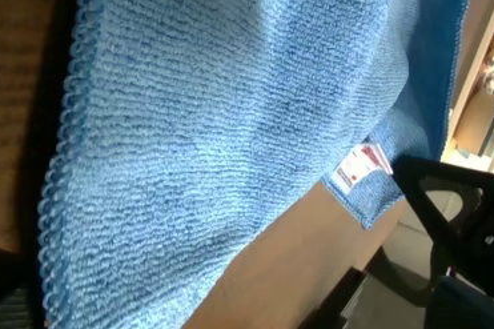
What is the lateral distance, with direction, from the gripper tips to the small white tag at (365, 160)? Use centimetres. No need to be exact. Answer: From here, 8 cm right.
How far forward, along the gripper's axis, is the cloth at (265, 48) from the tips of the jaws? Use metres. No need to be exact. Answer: Roughly 0.05 m ahead of the tips.
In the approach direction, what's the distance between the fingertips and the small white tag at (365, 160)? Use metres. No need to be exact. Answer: 0.14 m from the fingertips.
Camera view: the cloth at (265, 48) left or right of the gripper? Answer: Easy: right.
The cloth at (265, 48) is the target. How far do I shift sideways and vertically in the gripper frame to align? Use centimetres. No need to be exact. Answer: Go 1 cm right and 4 cm up.
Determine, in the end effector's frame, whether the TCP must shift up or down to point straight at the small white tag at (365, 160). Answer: Move the gripper down.
